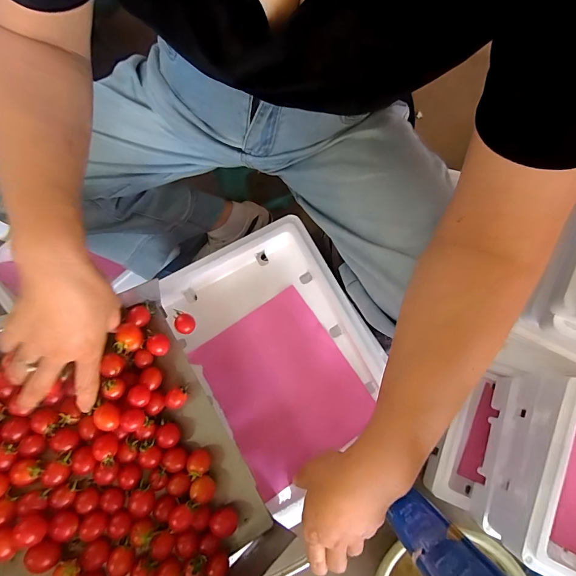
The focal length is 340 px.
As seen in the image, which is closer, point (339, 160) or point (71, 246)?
point (71, 246)

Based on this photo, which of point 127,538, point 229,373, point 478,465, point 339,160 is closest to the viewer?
point 127,538

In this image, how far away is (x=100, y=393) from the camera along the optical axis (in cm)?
35.9

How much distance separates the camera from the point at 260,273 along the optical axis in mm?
519

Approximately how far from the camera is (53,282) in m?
0.29

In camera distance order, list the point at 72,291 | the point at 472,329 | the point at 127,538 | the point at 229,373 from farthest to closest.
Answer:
1. the point at 229,373
2. the point at 127,538
3. the point at 72,291
4. the point at 472,329

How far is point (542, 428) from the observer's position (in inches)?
20.30

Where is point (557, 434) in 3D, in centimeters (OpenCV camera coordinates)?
(37.9, 20.5, 48.4)

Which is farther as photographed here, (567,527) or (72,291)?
(567,527)

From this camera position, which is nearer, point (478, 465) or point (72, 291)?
point (72, 291)

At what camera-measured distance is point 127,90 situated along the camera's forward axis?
0.48 meters

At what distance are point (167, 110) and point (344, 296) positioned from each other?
34.2cm

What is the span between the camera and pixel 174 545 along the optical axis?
1.126 feet

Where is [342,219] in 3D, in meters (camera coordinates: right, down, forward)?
(0.067, -0.085, 0.424)

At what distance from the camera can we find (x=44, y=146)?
281 millimetres

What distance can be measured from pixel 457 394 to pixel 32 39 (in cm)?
44.6

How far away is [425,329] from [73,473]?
1.198 feet

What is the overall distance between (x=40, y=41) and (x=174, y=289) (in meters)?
0.29

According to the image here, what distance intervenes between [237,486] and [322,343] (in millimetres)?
207

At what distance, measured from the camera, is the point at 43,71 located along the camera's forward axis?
287 millimetres

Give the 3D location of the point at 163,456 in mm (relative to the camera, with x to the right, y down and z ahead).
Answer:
(-134, 182, 373)

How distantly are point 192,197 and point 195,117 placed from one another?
8.14 inches

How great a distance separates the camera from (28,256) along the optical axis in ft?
0.91
